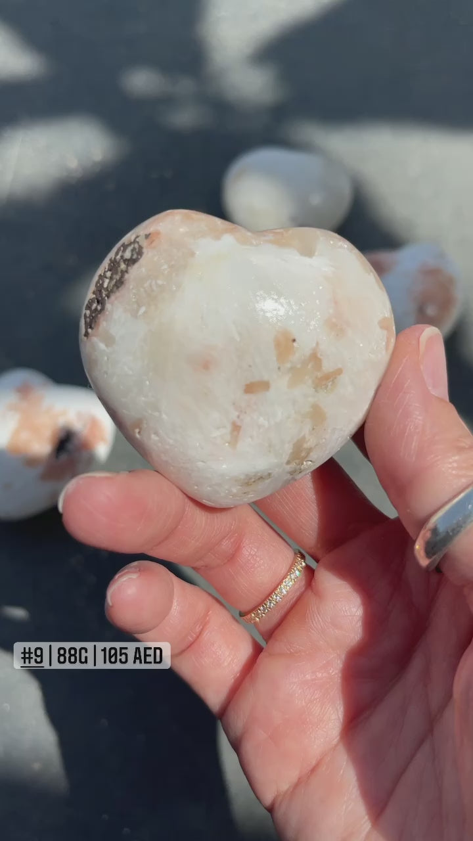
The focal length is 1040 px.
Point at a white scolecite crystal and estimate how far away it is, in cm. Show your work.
Position in the image: (234, 349)
Endpoints: (83, 329), (383, 372)
Apparent span = √((383 - 83)² + (372 - 329)²) = 303 px
Real span ≈ 4.9 cm
Depth = focal length × real span / apparent span = 1040 × 4.9 / 303 = 16.8 cm
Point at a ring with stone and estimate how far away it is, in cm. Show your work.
Position in the image: (276, 592)
Endpoints: (248, 623), (305, 557)
Apparent span = √((305 - 248)² + (623 - 557)²) = 87 px
Real span ≈ 1.7 cm
Depth = focal length × real span / apparent span = 1040 × 1.7 / 87 = 20.3 cm
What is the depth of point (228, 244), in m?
0.166
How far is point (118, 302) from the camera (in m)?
0.166
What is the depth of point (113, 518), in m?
0.175
